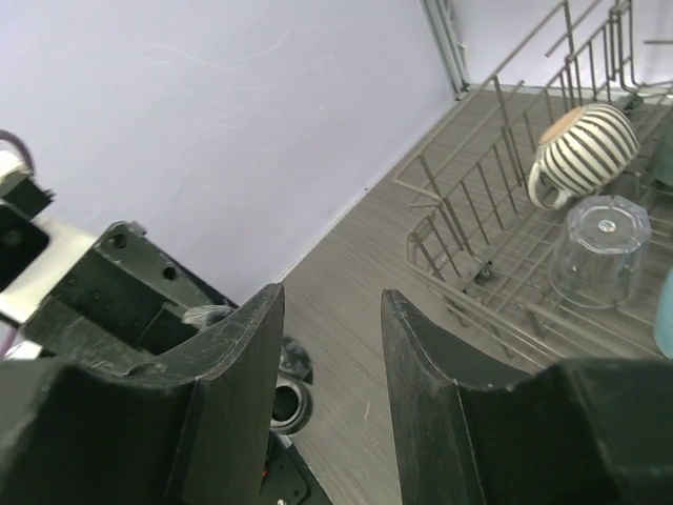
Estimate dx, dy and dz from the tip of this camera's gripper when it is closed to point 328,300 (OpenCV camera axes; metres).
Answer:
(-0.013, 0.060, 0.514)

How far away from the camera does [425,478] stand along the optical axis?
7.8cm

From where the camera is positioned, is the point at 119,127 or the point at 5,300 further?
the point at 119,127

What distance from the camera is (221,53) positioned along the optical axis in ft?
2.044

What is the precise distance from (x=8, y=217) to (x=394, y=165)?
67.4cm

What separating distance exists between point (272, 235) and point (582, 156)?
534 millimetres

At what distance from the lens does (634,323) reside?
1.382ft

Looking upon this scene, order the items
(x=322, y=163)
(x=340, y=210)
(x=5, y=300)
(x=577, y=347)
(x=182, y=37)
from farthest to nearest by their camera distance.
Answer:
(x=340, y=210), (x=322, y=163), (x=182, y=37), (x=577, y=347), (x=5, y=300)

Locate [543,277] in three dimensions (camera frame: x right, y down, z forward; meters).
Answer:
(0.254, 0.031, 0.507)

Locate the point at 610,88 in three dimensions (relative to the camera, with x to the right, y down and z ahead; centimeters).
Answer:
(37.7, -22.6, 56.4)

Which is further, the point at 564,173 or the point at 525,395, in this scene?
the point at 564,173

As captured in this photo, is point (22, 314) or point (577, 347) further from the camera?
point (577, 347)

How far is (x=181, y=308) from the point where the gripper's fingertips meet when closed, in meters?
0.102

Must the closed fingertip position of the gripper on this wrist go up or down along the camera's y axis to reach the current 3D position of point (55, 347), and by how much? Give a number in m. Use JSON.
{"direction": "down", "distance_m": 0.028}

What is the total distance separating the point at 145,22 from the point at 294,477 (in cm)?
62.6

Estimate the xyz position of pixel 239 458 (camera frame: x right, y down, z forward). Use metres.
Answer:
(-0.021, 0.044, 0.086)

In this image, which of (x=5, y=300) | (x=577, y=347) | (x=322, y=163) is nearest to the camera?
(x=5, y=300)

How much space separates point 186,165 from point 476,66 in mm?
618

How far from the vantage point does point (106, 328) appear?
223 mm

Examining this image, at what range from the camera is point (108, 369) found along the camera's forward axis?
197 mm

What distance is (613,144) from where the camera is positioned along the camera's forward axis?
0.428 m

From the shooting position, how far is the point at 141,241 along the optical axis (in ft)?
0.726

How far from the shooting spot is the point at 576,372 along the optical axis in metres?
0.034

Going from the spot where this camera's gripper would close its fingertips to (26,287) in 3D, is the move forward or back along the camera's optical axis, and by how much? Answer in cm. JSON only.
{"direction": "forward", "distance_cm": 6.5}

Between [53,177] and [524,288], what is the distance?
0.649 meters

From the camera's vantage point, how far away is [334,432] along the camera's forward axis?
1.686ft

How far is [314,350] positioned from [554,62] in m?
0.631
